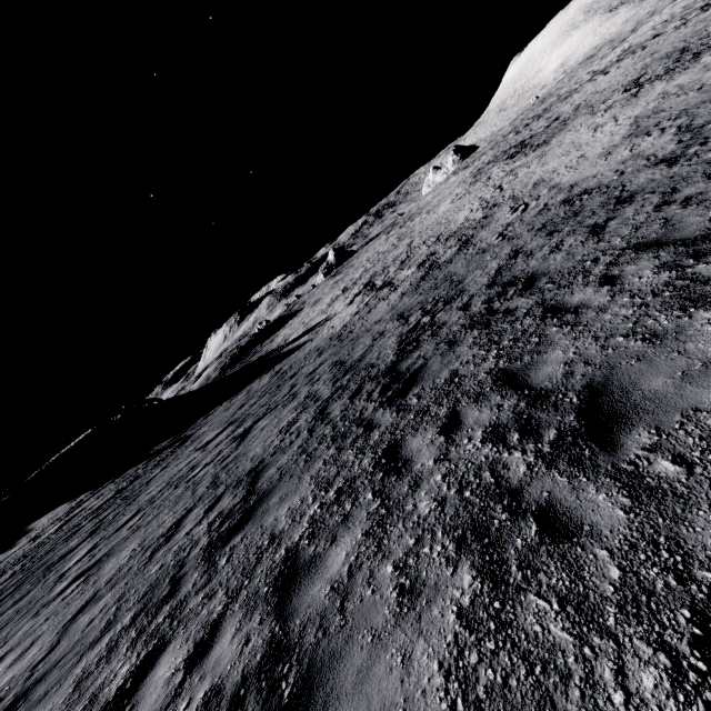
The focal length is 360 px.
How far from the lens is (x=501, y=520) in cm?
335

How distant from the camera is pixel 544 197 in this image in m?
16.3

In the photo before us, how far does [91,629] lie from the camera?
6.12m

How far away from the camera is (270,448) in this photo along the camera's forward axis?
922 cm

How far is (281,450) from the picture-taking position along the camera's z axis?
8586 mm

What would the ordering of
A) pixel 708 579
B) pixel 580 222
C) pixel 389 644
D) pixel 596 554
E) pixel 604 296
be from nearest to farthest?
pixel 708 579 → pixel 596 554 → pixel 389 644 → pixel 604 296 → pixel 580 222

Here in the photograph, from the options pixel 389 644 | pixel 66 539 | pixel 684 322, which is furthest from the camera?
pixel 66 539

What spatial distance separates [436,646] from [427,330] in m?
8.45

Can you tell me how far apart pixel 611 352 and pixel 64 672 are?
9.15 m

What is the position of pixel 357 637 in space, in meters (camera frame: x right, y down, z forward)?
(0.01, 2.50, 3.15)

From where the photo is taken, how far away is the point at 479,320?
8.62m

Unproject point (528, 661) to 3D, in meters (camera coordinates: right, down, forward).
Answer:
(1.12, 1.99, 2.31)

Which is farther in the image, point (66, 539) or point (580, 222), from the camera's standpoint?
point (66, 539)

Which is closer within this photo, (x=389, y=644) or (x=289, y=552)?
(x=389, y=644)

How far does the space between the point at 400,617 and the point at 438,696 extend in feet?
2.25

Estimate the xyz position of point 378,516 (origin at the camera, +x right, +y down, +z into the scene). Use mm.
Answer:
(284, 1999, 4426)

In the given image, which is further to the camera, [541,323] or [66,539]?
[66,539]

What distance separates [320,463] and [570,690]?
501cm

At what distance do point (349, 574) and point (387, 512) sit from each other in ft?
2.72

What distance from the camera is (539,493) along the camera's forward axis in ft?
11.1

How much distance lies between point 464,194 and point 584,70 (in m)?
51.6

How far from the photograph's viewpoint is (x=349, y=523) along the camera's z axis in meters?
4.62

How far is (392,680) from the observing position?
2674mm
